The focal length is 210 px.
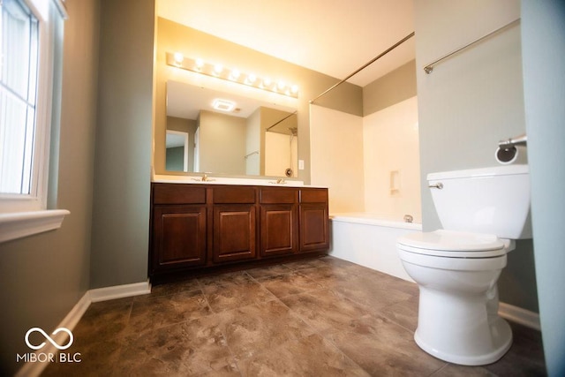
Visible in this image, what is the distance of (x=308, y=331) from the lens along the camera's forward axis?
101 cm

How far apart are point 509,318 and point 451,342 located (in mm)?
642

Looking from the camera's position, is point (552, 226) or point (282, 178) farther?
point (282, 178)

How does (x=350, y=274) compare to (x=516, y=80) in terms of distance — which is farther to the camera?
(x=350, y=274)

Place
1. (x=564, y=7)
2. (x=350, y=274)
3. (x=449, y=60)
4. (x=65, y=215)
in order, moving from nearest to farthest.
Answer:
(x=564, y=7) → (x=65, y=215) → (x=449, y=60) → (x=350, y=274)

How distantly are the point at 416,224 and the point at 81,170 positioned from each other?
7.49 feet

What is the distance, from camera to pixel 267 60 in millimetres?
2539

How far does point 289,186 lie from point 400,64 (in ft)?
7.26

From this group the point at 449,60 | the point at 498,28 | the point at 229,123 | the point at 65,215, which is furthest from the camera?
the point at 229,123

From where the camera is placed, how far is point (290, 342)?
94cm

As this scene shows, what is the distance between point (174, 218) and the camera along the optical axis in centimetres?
160

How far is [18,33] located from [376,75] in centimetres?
330

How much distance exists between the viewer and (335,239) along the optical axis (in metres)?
2.39

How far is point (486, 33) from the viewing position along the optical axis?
1.22 m

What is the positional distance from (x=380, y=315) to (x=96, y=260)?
1761 mm

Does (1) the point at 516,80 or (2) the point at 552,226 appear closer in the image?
(2) the point at 552,226

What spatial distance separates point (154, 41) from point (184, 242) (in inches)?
60.1

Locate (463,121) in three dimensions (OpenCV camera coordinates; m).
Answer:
(1.15, -0.43, 1.31)

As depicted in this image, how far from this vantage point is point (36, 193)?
851 millimetres

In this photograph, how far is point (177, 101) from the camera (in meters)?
2.06

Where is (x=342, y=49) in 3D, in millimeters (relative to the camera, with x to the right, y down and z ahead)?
(698, -1635, 2418)

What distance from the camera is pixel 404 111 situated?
2625 millimetres

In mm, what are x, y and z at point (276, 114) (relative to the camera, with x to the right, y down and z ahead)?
(-72, -932, 2594)
